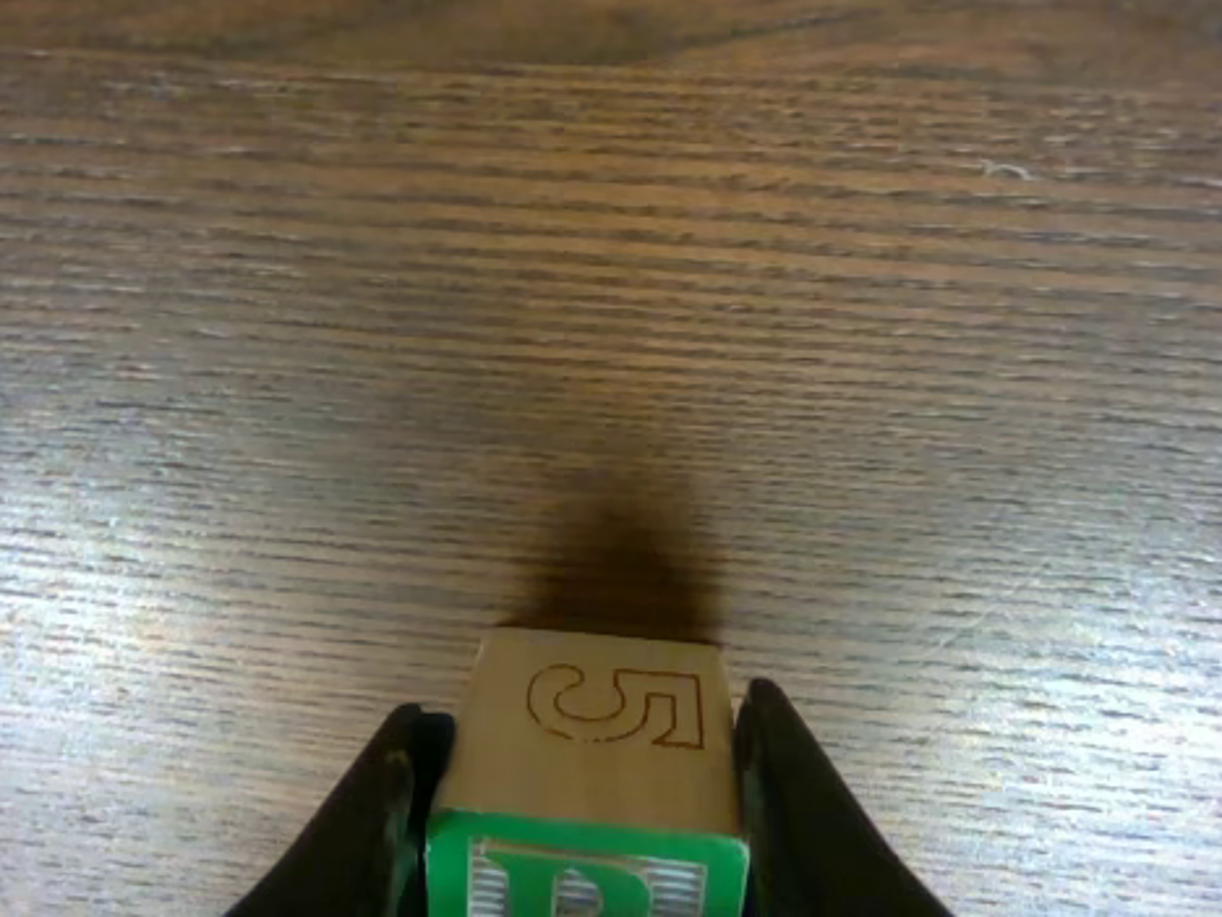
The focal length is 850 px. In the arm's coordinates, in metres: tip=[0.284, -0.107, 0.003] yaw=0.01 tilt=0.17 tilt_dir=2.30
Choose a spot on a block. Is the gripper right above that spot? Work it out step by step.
Block: pixel (583, 816)
Spot straight below the gripper: (555, 749)
Offset right in the image ≈ 0.004 m
Offset up in the image ≈ 0.008 m (measured parallel to the ground, though from here the point appears below the landing spot)
Image right, in the arm's axes = (cos(yaw), sin(yaw)) = (cos(0.01), sin(0.01)) = (1.000, 0.010)
Image up, in the arm's axes = (-sin(yaw), cos(yaw)) = (-0.010, 1.000)
Move = offset right × image right + offset up × image up = 0.004 × (1.000, 0.010) + 0.008 × (-0.010, 1.000) = (0.004, 0.008) m
Goal = tip + move = (0.284, -0.107) + (0.004, 0.008) = (0.288, -0.099) m
Distance to move = √(0.004² + 0.008²) = 0.009 m
Lined up (within 0.02 m)? 0.009 < 0.02, so yes
